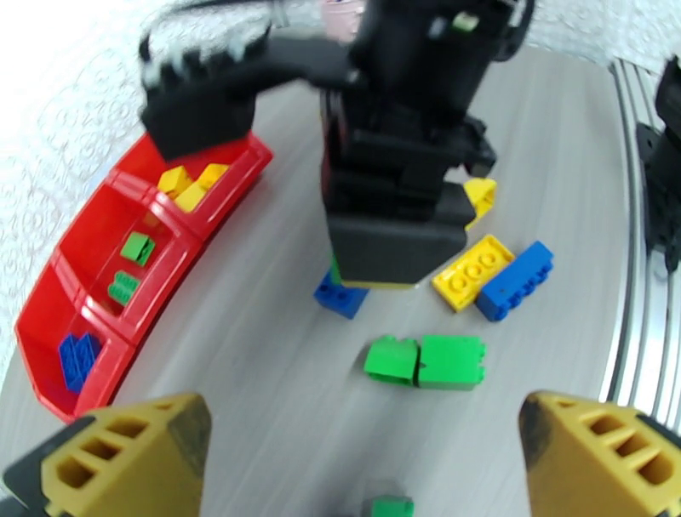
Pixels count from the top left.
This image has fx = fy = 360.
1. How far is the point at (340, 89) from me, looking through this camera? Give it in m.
0.121 m
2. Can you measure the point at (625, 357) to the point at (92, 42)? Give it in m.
0.792 m
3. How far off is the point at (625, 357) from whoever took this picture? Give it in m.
0.208 m
